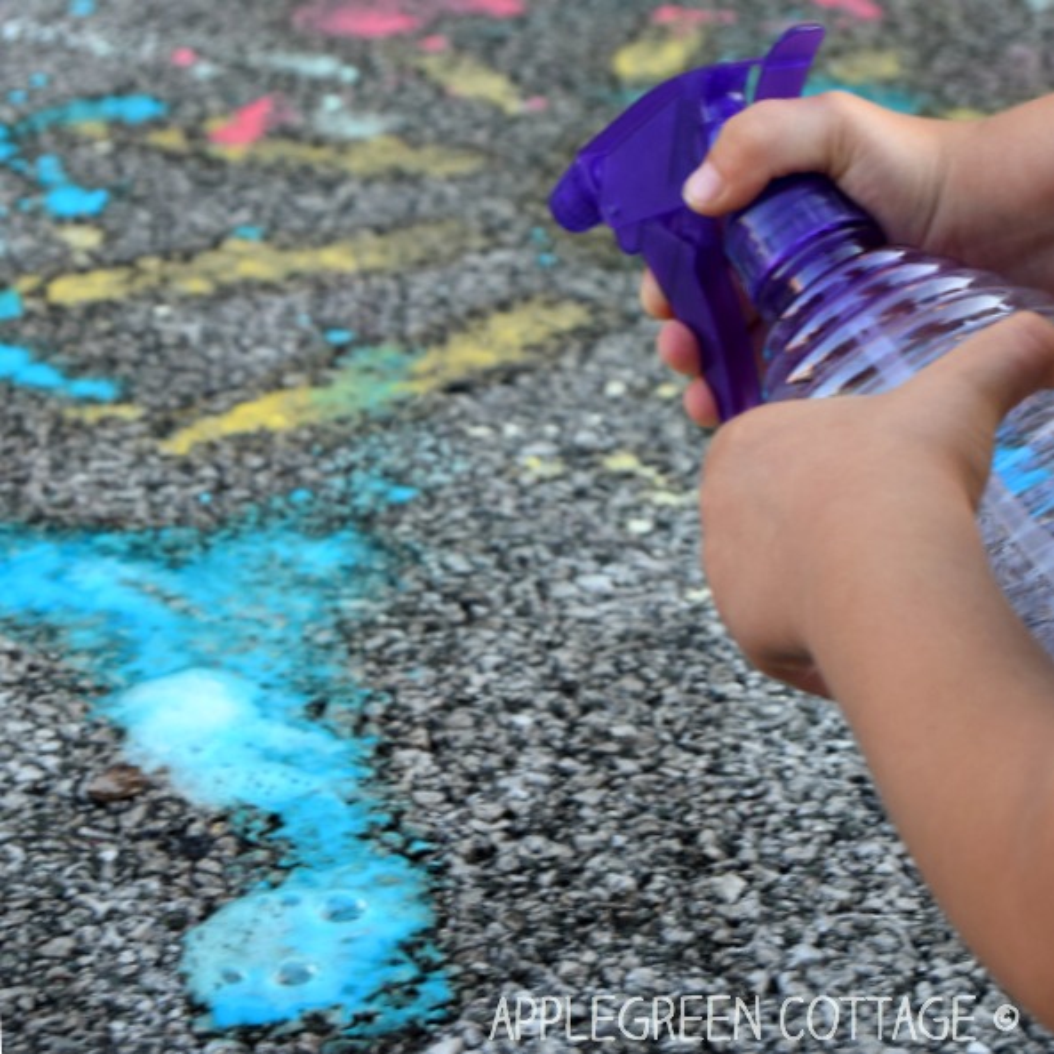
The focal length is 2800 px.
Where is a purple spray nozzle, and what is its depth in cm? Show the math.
Location: (660, 210)
Edges: (692, 71), (720, 413)
Apparent size = sqrt((720 - 692)^2 + (413 - 71)^2) = 343 px
True size: about 9.1 cm
Depth = focal length * true size / apparent size = 2800 * 9.1 / 343 = 74.3 cm
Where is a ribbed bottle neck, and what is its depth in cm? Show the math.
Location: (795, 240)
Edges: (738, 274), (855, 205)
Apparent size = sqrt((855 - 738)^2 + (274 - 205)^2) = 136 px
True size: about 3.4 cm
Depth = focal length * true size / apparent size = 2800 * 3.4 / 136 = 70.0 cm
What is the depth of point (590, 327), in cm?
94.8
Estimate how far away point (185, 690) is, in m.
0.784
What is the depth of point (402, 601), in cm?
82.2
